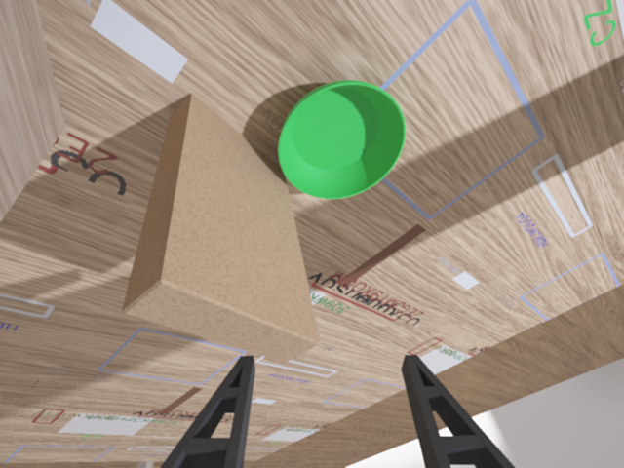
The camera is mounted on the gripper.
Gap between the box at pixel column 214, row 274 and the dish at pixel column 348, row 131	0.4 centimeters
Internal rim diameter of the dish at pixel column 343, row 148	7.0 centimeters
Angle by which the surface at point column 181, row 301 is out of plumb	90°
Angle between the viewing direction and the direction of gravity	47°
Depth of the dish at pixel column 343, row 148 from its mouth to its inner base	1.8 centimeters
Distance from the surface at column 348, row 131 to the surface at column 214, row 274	13.0 centimeters
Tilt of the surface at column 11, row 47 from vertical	0°
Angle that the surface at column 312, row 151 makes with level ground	0°
